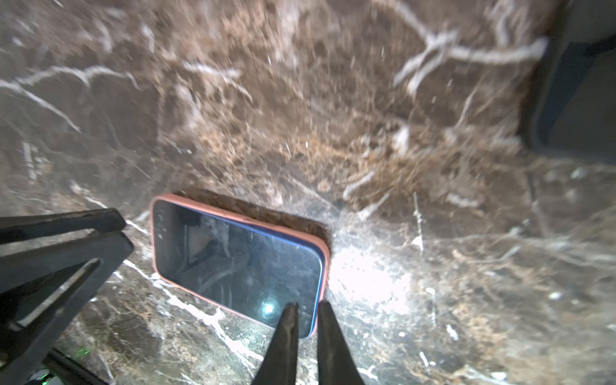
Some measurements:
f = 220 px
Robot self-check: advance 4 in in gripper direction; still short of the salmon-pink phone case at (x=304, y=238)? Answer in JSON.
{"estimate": false}
